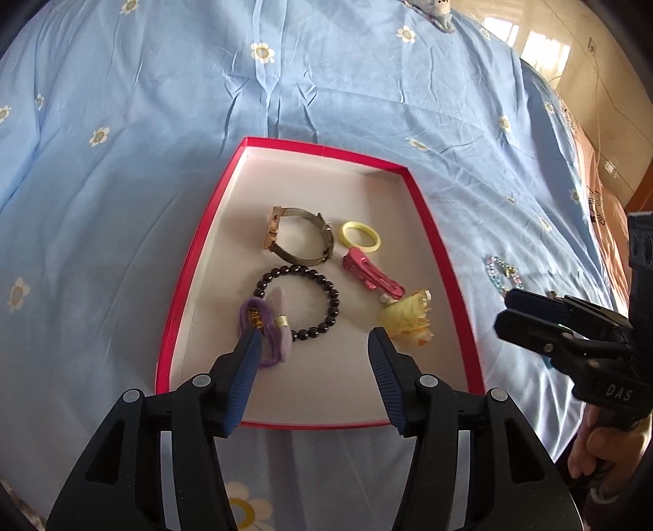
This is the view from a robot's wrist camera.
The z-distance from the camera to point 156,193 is 23.5 centimetres.
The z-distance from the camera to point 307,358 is 16.0 centimetres.
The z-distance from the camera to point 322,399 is 14.5 centimetres.
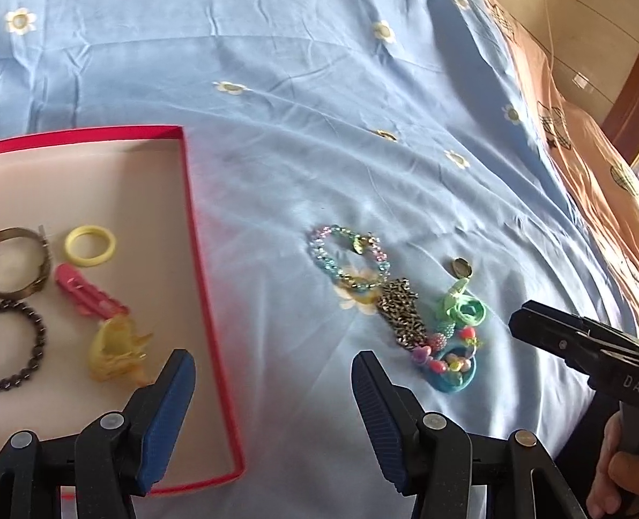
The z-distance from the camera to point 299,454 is 15.3 centimetres.
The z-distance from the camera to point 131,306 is 17.7 centimetres.
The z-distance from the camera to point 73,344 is 14.7 centimetres.
